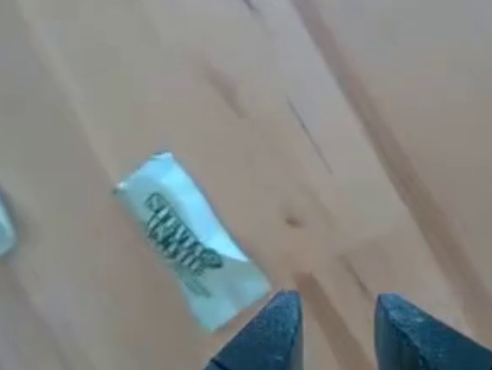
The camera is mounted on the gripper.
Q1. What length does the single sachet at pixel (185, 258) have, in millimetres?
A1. That's around 60 mm.

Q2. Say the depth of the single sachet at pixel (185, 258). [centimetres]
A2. Looks like 18.8 cm.

